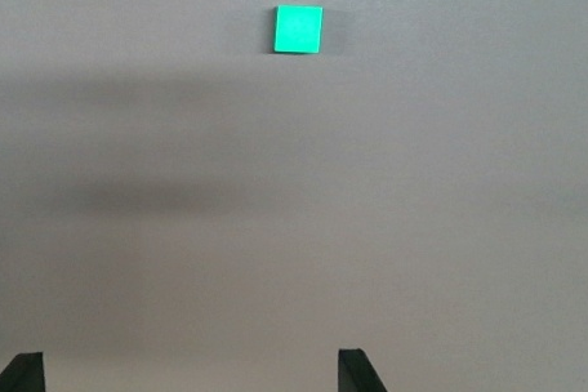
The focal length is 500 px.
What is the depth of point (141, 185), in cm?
47.8
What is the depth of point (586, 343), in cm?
50.0
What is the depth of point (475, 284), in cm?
48.8
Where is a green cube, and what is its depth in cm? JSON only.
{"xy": [297, 21], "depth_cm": 39.9}
